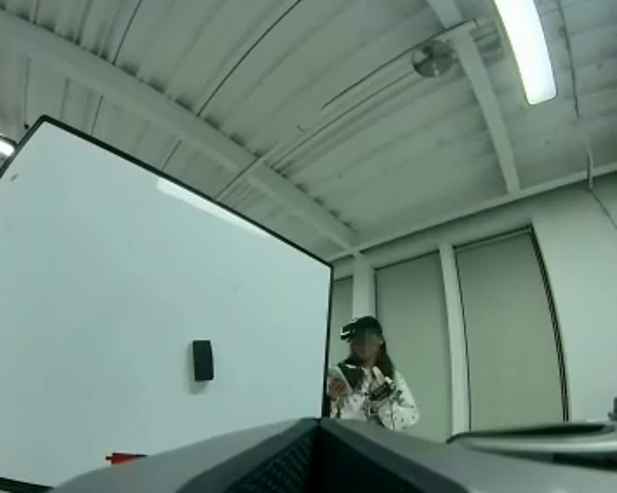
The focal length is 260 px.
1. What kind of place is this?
An indoor room with a ribbed, beamed ceiling
2. Judging by depth only, is the point at <558, 285> nearer to the viewer than the point at <322, 224>?
Yes
3. Please verify whether the lens is less than 0.57 meters from the point at <444, 96>.
No
4. Camera distance of the eraser near <200, 358>? Roughly is fine.
Around 0.6 meters.
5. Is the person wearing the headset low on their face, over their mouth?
No, the headset is up on the person's forehead, not over their mouth.
6. Which of the point at <358, 217> and the point at <524, 283> is the camera farther from?
That's the point at <358, 217>.
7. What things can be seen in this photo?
A whiteboard with a black eraser and a red object on it, a person wearing a headset, ceiling lights, and tall wall panels are in view.
